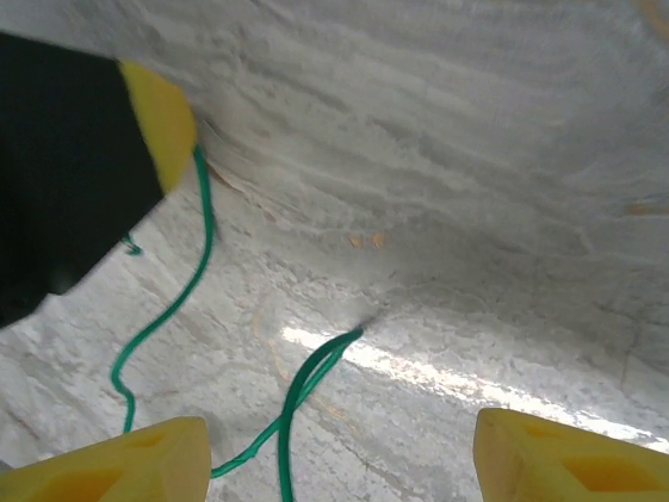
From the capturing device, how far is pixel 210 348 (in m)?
0.176

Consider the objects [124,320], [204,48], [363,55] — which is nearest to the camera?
[363,55]

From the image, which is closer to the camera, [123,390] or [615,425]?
[615,425]

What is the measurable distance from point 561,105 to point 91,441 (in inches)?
9.26

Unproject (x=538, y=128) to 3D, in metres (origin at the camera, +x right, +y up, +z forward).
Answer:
(0.052, 0.031, 0.118)

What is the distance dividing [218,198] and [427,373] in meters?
0.091

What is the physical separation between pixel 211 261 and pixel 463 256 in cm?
9.0

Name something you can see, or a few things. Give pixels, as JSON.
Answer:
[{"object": "green cable", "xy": [208, 240]}]

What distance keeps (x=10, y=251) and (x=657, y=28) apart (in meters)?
0.155

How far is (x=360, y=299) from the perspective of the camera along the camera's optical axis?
0.479 feet

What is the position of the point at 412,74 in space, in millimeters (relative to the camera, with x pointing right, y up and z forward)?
(22, 49, 129)

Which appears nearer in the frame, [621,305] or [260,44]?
[621,305]

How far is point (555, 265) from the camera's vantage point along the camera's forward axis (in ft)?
0.396

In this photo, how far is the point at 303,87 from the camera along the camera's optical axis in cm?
14.4

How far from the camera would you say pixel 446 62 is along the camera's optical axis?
12.5 centimetres

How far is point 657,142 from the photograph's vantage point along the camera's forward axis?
4.24 inches

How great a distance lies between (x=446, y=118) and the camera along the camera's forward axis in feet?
0.417

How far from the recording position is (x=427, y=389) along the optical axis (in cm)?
14.1
